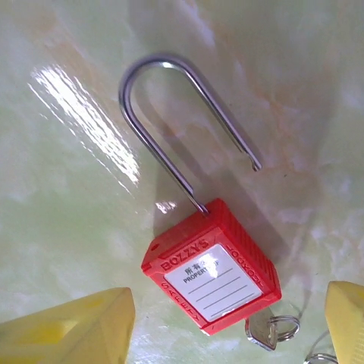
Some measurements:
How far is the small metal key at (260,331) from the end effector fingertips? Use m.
Approx. 0.073 meters
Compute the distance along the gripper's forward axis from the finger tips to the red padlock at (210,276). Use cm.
Approx. 2.1 centimeters
